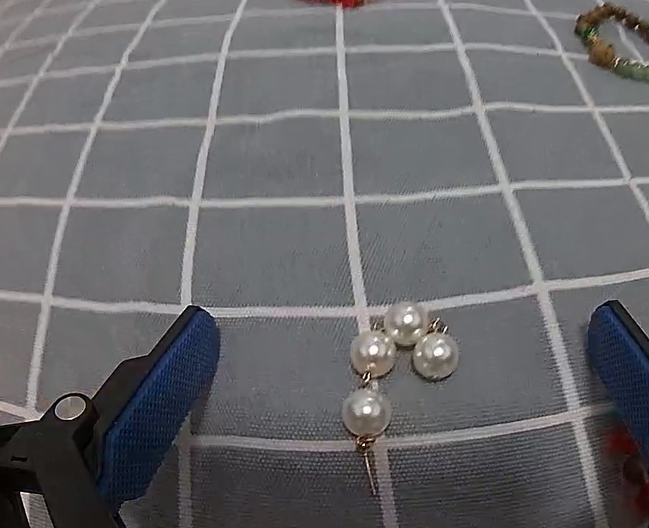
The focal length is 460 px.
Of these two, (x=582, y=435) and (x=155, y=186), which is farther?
(x=155, y=186)

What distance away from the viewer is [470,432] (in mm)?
105

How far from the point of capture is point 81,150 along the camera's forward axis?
15.9 centimetres

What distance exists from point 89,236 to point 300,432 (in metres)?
0.092

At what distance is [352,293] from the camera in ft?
0.420

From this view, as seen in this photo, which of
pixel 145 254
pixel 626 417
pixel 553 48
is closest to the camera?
pixel 626 417

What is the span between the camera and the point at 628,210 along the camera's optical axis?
5.15 inches

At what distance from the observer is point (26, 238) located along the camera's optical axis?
141 millimetres

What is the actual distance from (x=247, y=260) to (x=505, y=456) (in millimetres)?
89

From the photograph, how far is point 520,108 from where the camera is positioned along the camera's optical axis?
156 mm

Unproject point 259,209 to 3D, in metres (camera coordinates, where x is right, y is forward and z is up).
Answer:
(-0.021, 0.144, 0.017)

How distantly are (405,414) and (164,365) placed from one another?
58 millimetres

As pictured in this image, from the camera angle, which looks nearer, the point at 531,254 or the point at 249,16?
the point at 531,254

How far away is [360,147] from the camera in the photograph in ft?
0.500

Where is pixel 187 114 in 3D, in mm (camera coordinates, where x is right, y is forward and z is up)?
(-54, 165, 55)

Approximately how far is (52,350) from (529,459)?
135 mm

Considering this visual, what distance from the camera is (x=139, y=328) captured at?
12.6 centimetres
